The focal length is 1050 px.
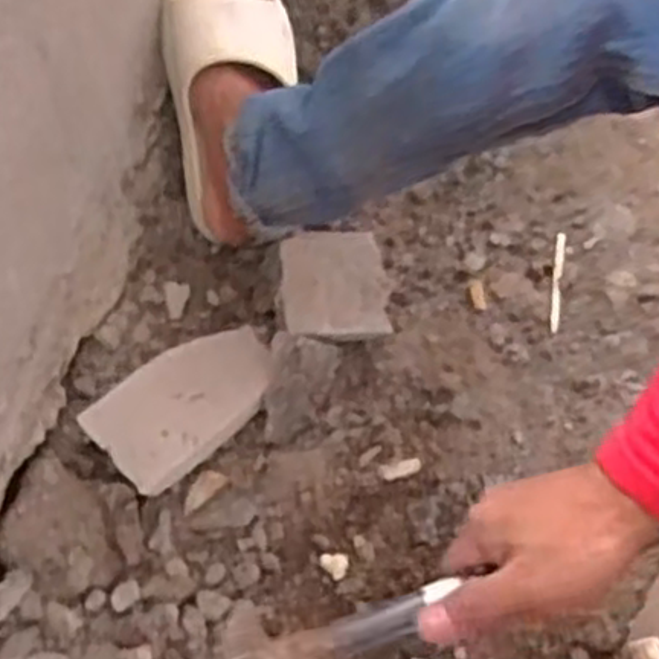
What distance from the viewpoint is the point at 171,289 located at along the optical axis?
88.5 cm

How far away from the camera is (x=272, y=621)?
0.763 metres

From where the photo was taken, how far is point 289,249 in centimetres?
85.2

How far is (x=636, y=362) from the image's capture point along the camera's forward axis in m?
0.848

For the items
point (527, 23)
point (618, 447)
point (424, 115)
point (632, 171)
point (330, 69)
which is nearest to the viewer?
point (618, 447)

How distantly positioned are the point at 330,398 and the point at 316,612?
0.165 meters

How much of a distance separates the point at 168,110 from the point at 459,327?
34.4 cm

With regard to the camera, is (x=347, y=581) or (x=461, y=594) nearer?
(x=461, y=594)

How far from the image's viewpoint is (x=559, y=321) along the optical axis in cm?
87.8

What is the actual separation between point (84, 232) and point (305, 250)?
180mm

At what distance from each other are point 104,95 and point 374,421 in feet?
1.106

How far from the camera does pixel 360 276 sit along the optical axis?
0.847 metres

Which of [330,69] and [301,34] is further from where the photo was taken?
[301,34]

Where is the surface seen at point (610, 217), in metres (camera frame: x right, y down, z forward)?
(0.248, -0.100, 0.936)

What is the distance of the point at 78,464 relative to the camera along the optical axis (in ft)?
2.681

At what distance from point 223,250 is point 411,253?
164 millimetres

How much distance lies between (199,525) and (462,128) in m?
0.350

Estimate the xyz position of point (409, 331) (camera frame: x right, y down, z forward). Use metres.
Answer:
(0.065, 0.000, 0.868)

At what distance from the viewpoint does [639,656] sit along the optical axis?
2.331 ft

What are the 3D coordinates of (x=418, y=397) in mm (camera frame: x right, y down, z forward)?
(69, 52, 836)

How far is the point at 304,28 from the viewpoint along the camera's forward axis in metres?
1.101

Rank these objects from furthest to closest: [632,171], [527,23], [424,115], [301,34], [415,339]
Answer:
[301,34]
[632,171]
[415,339]
[424,115]
[527,23]

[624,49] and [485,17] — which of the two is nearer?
[624,49]
